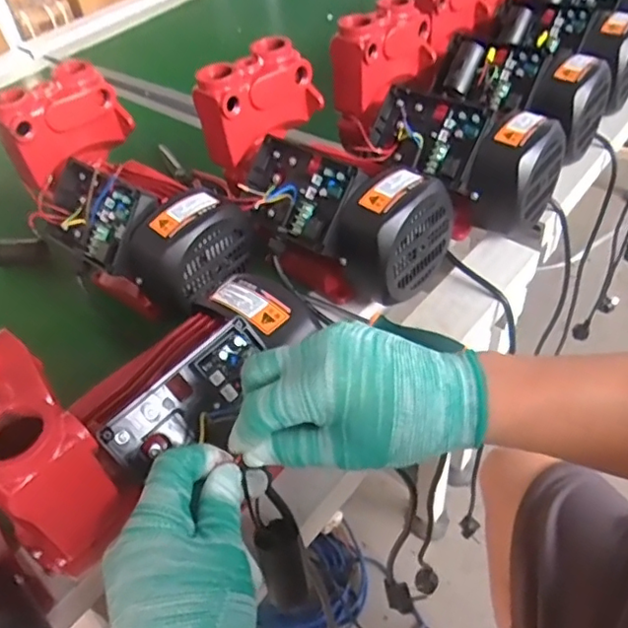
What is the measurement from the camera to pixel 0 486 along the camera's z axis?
274 millimetres

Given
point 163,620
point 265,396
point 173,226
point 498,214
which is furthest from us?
point 498,214

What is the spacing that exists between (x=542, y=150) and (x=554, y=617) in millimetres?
444

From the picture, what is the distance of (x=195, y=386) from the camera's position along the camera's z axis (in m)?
0.397

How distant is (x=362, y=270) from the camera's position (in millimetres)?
551

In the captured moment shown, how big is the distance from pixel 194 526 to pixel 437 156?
0.446 metres

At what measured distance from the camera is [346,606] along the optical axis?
41.74 inches

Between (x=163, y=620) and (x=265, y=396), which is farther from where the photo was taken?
(x=265, y=396)

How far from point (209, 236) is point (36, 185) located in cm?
19.6

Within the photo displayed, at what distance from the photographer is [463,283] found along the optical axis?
23.78 inches

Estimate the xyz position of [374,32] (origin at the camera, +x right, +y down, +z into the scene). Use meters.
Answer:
(0.063, -0.295, 0.604)

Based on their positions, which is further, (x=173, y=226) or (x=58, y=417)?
(x=173, y=226)

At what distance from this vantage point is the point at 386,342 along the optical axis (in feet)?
1.143

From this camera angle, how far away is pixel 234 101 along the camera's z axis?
542 millimetres

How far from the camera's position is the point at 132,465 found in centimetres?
36.2

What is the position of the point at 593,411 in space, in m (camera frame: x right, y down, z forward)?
(0.158, 0.055, 0.327)

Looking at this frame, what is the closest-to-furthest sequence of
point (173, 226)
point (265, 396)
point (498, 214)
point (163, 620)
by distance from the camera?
point (163, 620) < point (265, 396) < point (173, 226) < point (498, 214)

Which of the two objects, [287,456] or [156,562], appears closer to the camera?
[156,562]

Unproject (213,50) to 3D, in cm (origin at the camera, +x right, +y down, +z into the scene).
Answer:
(-23.4, -61.4, 134.4)

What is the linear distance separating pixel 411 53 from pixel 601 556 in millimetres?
563

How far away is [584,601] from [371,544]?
67.7cm

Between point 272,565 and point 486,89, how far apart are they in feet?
1.936

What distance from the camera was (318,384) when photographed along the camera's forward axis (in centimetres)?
31.8
